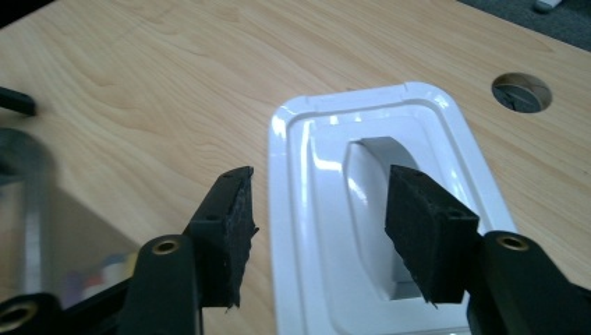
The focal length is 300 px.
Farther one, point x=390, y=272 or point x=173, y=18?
point x=173, y=18
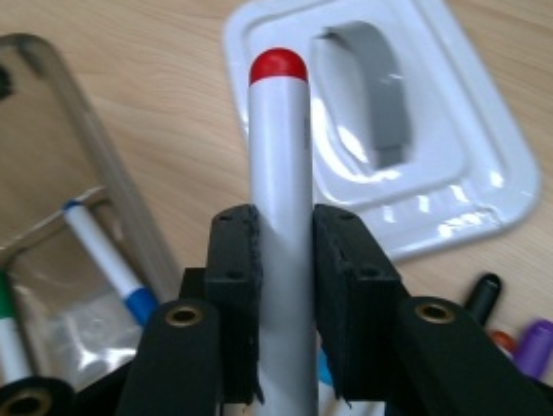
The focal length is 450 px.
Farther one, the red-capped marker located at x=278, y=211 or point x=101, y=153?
point x=101, y=153
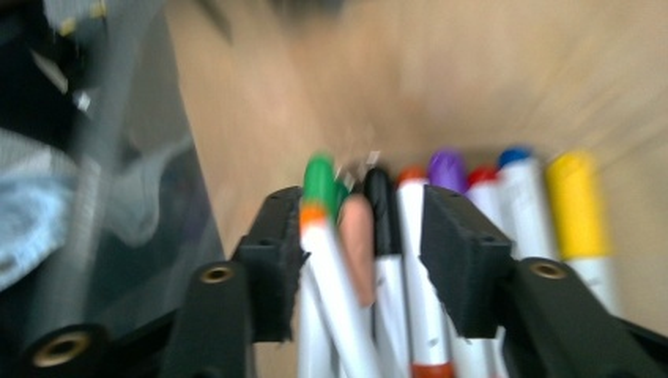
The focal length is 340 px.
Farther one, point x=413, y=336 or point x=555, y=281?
point x=413, y=336
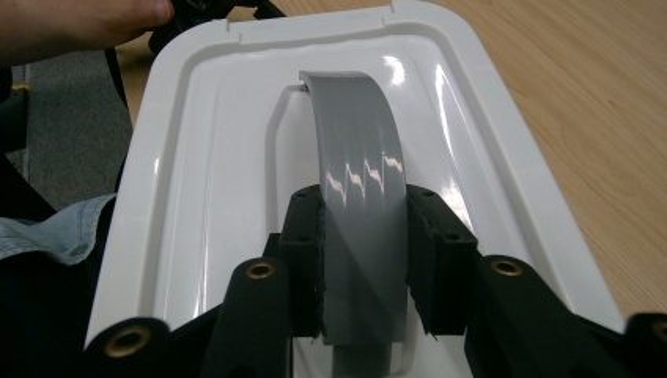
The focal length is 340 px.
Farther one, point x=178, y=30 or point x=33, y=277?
point x=178, y=30
